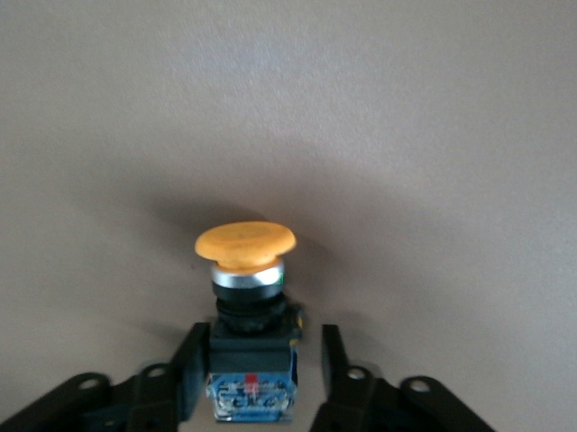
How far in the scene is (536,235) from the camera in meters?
0.154

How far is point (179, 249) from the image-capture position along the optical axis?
0.516 ft

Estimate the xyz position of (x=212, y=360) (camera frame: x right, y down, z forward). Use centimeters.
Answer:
(-3.1, 5.7, 13.9)

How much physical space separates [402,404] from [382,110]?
10.9cm

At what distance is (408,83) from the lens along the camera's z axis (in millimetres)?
143

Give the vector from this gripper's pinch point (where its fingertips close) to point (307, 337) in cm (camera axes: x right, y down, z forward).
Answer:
(1.9, -0.3, 0.1)

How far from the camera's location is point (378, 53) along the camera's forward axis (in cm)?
14.1

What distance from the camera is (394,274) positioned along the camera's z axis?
158 millimetres

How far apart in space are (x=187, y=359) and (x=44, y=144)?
110 mm

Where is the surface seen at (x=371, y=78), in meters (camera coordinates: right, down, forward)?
(0.033, -0.057, 0.143)

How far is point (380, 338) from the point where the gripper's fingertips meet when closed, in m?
0.053

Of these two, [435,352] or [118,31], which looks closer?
[118,31]

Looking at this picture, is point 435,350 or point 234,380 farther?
point 435,350

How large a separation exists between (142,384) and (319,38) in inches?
5.59

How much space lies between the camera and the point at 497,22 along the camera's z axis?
13.8 centimetres

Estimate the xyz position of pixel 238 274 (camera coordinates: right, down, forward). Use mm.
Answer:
(-20, 22, 132)

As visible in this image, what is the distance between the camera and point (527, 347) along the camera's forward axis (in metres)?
0.164

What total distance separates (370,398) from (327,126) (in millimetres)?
102

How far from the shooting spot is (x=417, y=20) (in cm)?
13.8

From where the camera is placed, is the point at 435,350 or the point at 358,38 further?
the point at 435,350

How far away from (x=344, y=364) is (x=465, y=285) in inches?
2.88

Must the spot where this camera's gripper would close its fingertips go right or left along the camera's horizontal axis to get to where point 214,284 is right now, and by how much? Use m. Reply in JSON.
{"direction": "left", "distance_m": 0.020}

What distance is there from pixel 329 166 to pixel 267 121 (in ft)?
0.106

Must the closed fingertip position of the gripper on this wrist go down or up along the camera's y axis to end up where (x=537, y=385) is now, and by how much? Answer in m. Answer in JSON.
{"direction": "down", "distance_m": 0.022}

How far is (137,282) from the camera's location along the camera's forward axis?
16.0cm
